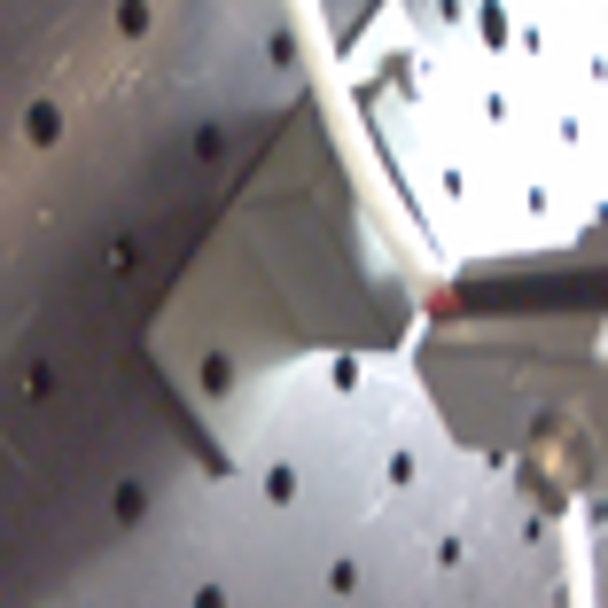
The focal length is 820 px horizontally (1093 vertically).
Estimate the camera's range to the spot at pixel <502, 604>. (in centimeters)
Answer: 21.4 cm.
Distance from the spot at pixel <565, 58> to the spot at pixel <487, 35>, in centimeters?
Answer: 2.8 cm.
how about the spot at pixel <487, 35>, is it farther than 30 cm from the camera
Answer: No.
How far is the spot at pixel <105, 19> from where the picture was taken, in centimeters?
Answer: 14.7 cm.
